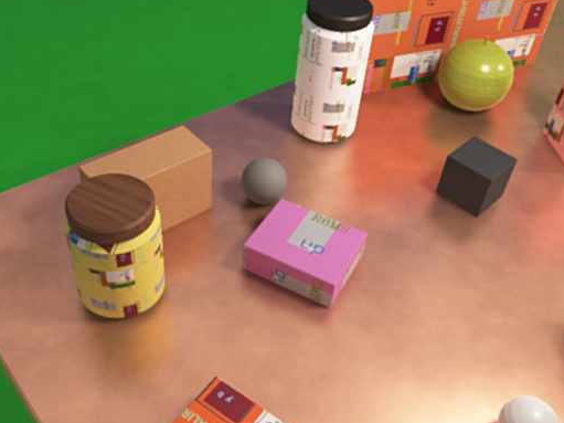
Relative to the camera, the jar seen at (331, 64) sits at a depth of 24 inches.
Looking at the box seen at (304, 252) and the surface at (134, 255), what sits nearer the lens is the surface at (134, 255).
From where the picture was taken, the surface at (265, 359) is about 19 inches away.
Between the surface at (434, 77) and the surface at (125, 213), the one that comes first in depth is the surface at (125, 213).
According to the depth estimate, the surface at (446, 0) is 28 inches from the camera.
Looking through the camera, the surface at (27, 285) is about 20 inches away.
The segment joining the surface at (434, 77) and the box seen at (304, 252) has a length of 15 inches.
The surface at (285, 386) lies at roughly 18 inches from the camera.
